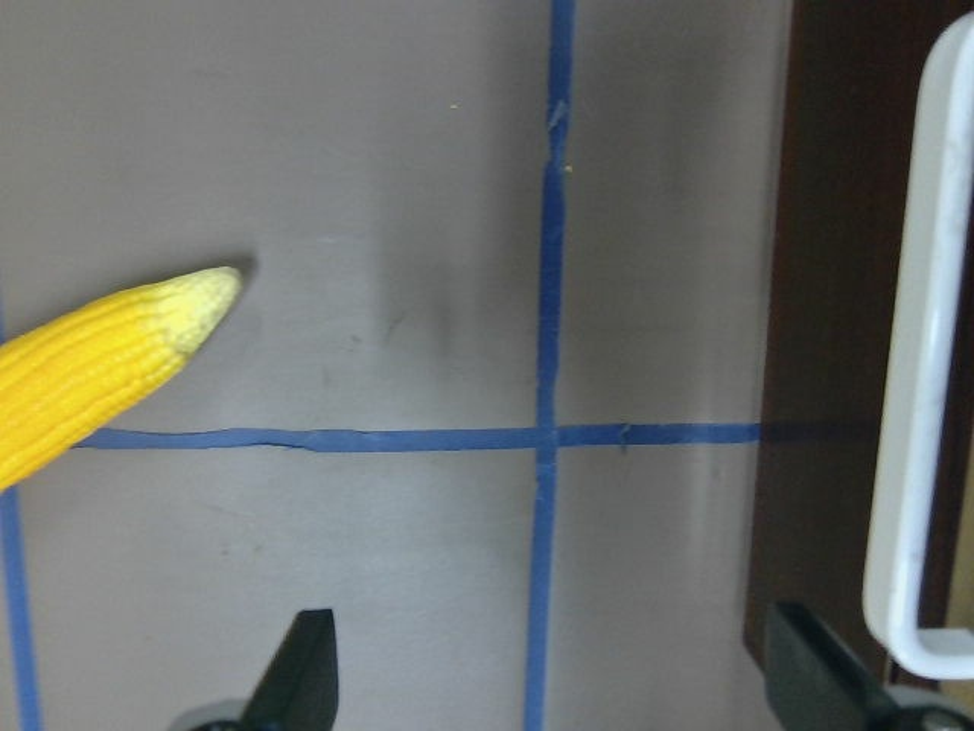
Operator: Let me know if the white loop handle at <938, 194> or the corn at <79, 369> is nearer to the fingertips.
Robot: The white loop handle
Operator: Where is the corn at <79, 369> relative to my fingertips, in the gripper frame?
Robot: Left: 0.171 m, up: 0.044 m, forward: 0.115 m
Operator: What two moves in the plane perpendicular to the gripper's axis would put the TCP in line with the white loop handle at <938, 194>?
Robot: Right: 0.091 m, up: 0.097 m
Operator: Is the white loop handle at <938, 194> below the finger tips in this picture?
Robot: No
